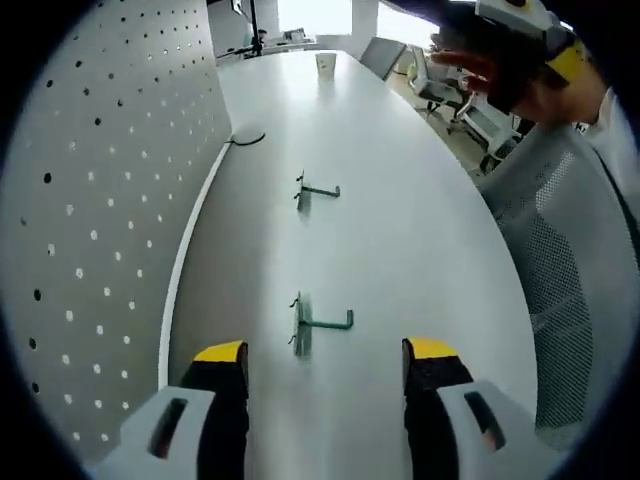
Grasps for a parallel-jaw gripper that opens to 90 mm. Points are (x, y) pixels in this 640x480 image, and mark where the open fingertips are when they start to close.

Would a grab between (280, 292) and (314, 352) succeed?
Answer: No

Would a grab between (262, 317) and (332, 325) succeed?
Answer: Yes

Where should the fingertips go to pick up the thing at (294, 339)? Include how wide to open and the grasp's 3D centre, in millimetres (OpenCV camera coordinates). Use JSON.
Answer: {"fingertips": [[277, 317], [315, 320]], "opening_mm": 28, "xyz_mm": [-19, 54, 147]}

